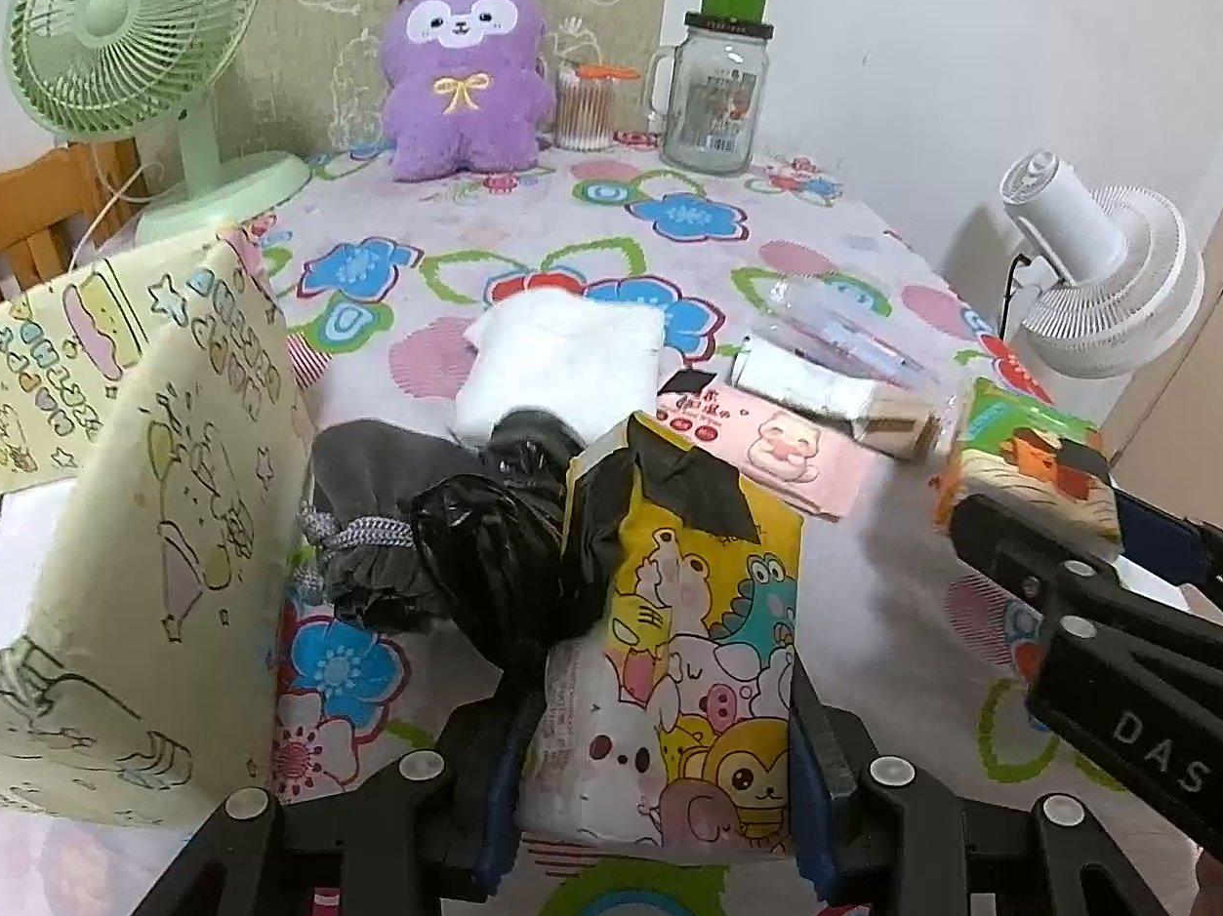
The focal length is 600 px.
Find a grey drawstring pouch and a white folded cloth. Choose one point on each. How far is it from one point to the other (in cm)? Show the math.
Grey drawstring pouch: at (370, 490), depth ≈ 15.1 cm
White folded cloth: at (555, 363), depth ≈ 21.6 cm
Difference across the image ≈ 6.3 cm
Depth difference = 21.6 - 15.1 = 6.5 cm
Distance = √(difference across the image² + depth difference²) = √(6.3² + 6.5²) = 9.1 cm
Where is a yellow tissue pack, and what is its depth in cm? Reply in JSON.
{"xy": [694, 645], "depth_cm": 9.4}
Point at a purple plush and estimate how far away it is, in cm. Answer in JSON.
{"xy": [463, 72], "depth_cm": 35.6}
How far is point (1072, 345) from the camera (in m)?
0.550
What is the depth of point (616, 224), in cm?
35.9
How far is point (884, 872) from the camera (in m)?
0.062
